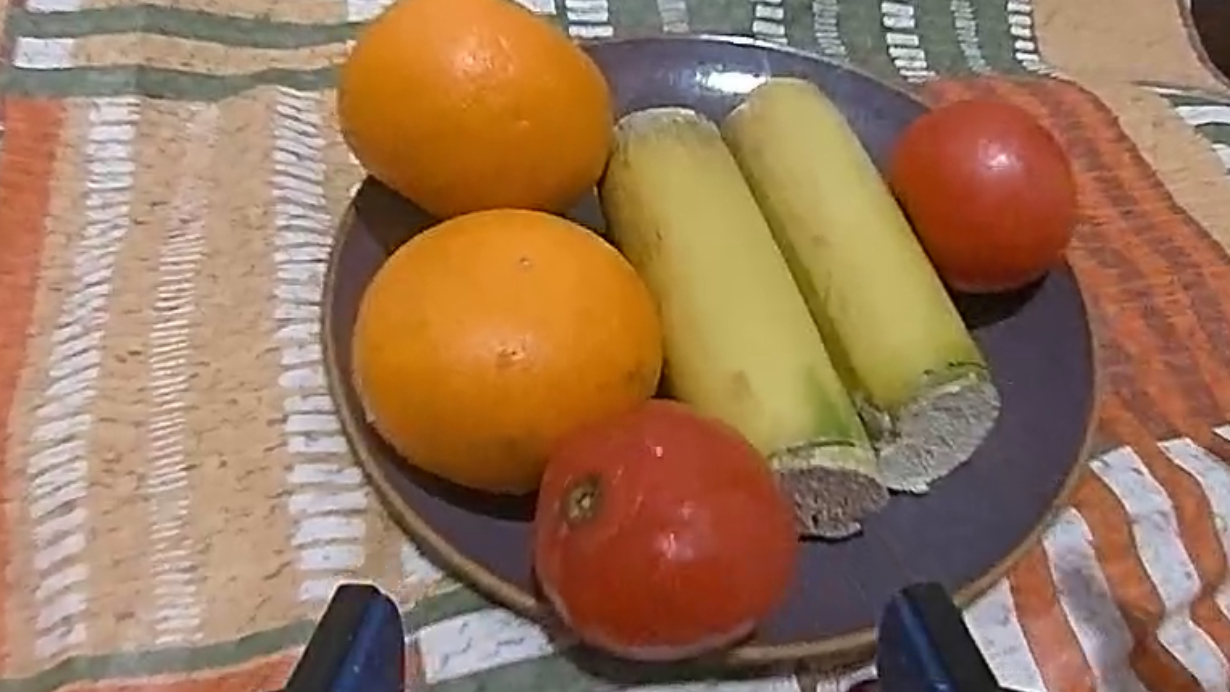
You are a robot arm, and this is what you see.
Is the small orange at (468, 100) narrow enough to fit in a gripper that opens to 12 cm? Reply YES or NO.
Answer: YES
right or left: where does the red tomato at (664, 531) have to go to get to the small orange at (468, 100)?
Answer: Left
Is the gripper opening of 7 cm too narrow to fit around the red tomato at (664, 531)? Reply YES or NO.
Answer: NO
